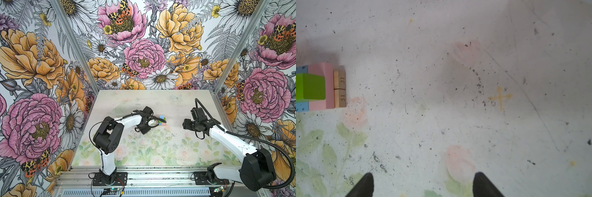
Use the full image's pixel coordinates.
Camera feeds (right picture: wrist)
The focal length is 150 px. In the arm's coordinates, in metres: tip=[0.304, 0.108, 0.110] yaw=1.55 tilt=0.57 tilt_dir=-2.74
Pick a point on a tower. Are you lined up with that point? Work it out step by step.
Tower: pixel (308, 86)
Spot straight below the gripper: (442, 141)
Gap right in the image ≈ -0.151 m
Gap up in the image ≈ 0.064 m
Image right, in the arm's axes = (cos(yaw), sin(yaw)) = (cos(1.55), sin(1.55)) = (0.021, 1.000)
Image up, in the arm's axes = (-sin(yaw), cos(yaw)) = (-1.000, 0.021)
Move = gap right × image right + gap up × image up = -0.151 × (0.021, 1.000) + 0.064 × (-1.000, 0.021) = (-0.067, -0.150) m
Target = tip + move = (0.304, 0.108) + (-0.067, -0.150) = (0.237, -0.042) m
Length of the move = √((-0.067)² + (-0.150)²) = 0.164 m
Lined up (within 0.02 m)? 0.164 ≥ 0.02, so no
